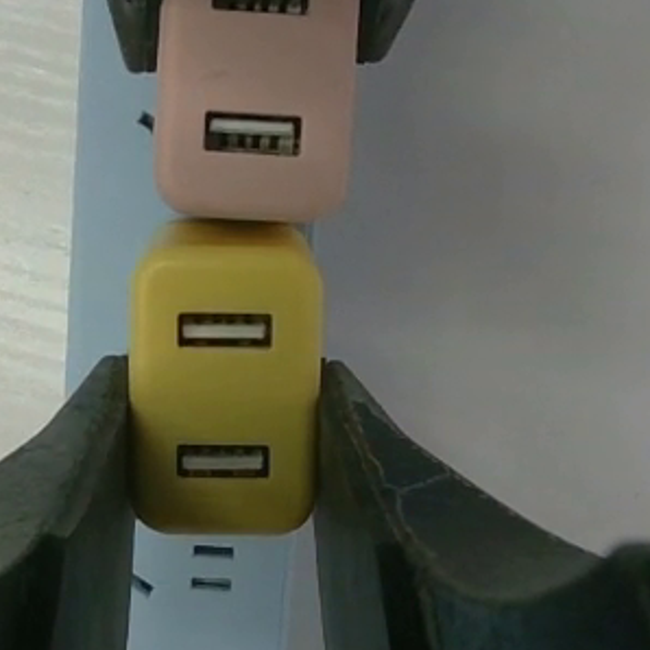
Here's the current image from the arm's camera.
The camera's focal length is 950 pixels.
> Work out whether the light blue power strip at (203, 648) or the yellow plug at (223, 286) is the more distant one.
the light blue power strip
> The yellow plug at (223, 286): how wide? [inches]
1.0 in
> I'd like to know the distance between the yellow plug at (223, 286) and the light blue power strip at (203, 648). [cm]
8.1 cm
